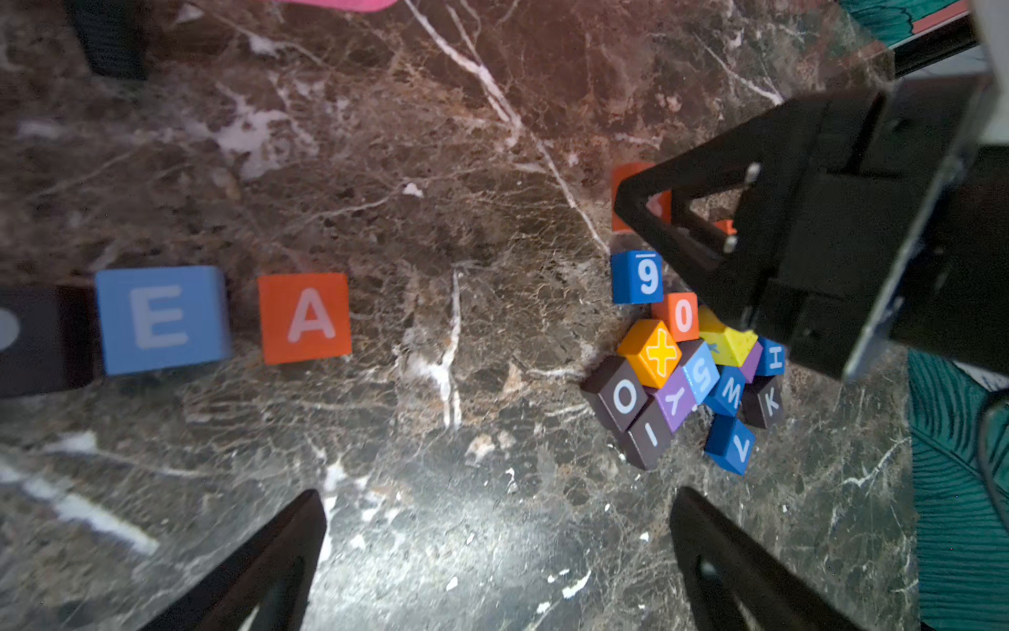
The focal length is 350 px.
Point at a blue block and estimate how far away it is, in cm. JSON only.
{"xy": [163, 307], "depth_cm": 11.3}
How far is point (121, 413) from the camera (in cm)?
11.8
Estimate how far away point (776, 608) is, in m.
0.061
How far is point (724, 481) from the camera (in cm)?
27.3
